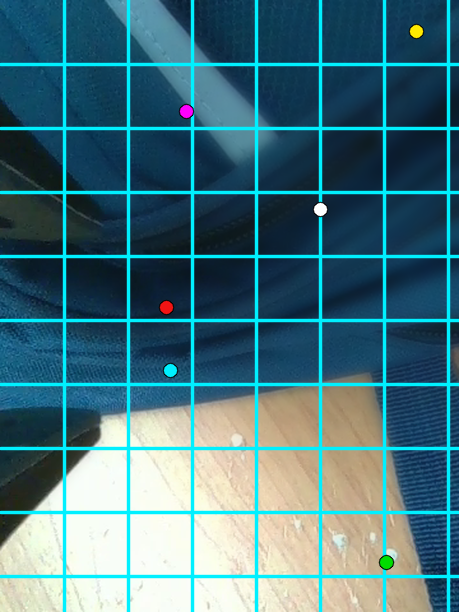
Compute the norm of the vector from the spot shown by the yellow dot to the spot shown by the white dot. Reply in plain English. Somewhere around 3.9 centimeters.
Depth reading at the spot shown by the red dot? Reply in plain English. Approximately 12.0 centimeters.
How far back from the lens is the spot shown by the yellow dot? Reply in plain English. Looks like 9.5 centimeters.
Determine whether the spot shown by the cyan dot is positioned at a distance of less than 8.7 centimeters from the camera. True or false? False.
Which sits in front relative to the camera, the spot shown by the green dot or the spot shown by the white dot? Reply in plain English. The spot shown by the white dot, I think.
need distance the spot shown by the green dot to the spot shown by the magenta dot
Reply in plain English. About 13.1 centimeters.
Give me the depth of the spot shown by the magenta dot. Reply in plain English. Close to 10.7 centimeters.
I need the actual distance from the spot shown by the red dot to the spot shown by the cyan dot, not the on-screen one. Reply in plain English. Approximately 2.6 centimeters.
